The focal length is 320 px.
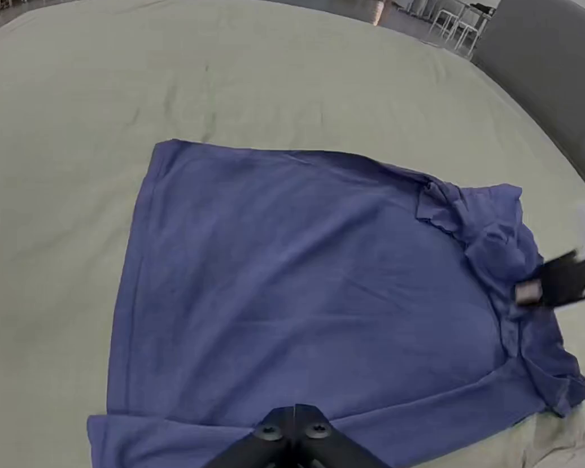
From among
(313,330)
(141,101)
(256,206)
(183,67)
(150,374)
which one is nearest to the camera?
(150,374)

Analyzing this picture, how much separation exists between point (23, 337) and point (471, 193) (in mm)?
568

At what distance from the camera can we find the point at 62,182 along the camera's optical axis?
309mm

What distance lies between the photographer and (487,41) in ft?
3.70

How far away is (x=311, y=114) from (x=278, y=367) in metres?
0.39

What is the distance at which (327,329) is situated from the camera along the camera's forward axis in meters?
0.27

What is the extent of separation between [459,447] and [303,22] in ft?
3.59

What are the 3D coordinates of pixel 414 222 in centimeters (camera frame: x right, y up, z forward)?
(15.2, 1.7, 38.6)

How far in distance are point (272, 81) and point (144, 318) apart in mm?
469

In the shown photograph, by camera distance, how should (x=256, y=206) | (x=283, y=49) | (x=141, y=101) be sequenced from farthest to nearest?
(x=283, y=49)
(x=141, y=101)
(x=256, y=206)

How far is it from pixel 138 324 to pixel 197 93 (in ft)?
1.25

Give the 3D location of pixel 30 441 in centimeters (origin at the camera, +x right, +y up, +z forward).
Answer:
(-20.1, -15.1, 15.4)

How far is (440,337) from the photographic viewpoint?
0.945 ft

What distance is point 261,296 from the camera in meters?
0.28

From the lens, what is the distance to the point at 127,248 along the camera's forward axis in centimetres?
27.8

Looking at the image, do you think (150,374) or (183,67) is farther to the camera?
(183,67)

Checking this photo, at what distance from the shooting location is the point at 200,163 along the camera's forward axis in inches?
14.42

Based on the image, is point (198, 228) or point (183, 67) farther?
point (183, 67)

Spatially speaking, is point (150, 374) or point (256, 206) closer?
point (150, 374)

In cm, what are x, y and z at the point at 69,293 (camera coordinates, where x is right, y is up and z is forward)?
(-19.7, -4.8, 23.7)

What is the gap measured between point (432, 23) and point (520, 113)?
6108mm

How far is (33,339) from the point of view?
0.20 meters

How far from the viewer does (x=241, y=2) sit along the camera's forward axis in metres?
0.96
